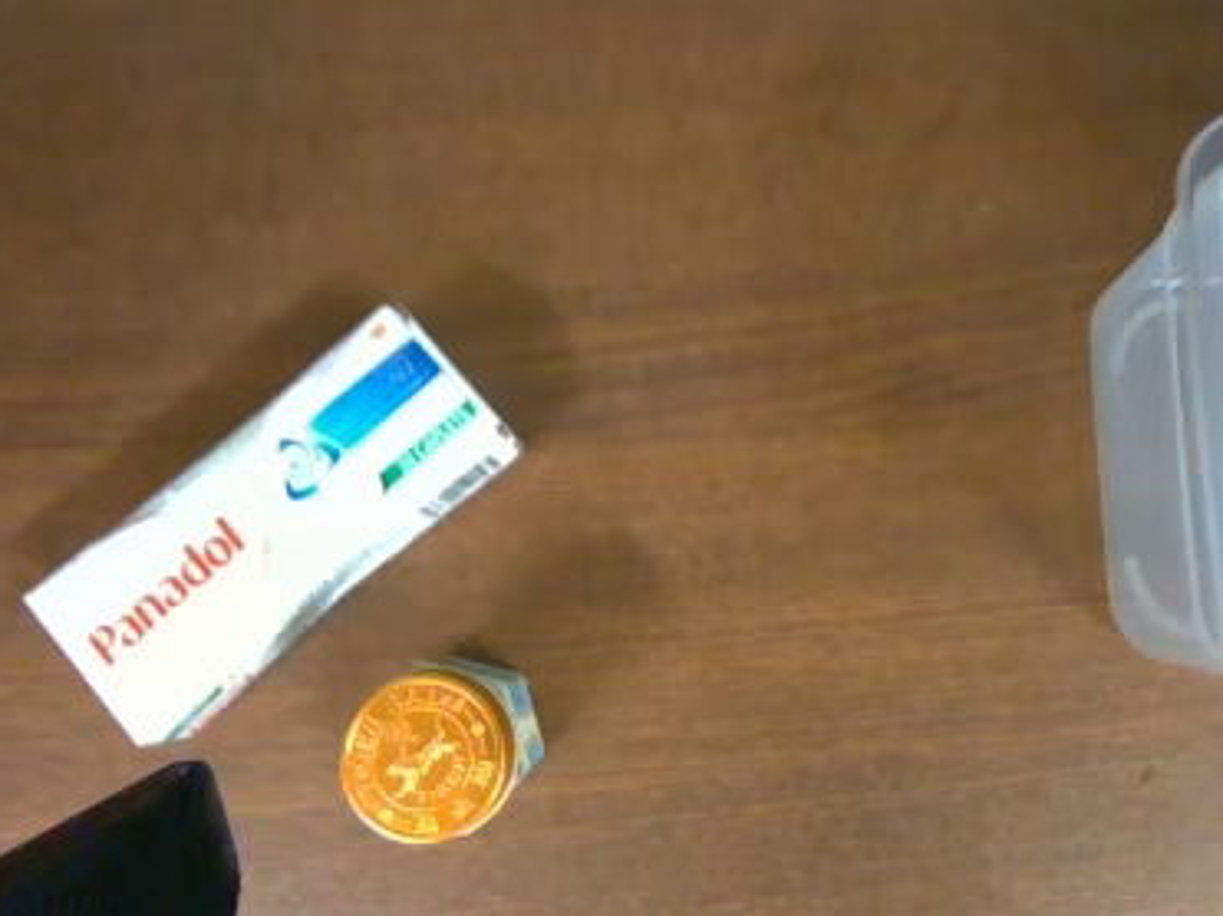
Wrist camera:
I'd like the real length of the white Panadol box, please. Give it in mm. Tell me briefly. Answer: It comes to about 120 mm.
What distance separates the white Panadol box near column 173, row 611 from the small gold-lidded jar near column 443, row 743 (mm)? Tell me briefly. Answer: 83 mm
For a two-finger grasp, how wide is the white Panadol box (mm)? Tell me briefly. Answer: 49 mm, roughly.
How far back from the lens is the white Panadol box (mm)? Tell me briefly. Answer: 269 mm, roughly.
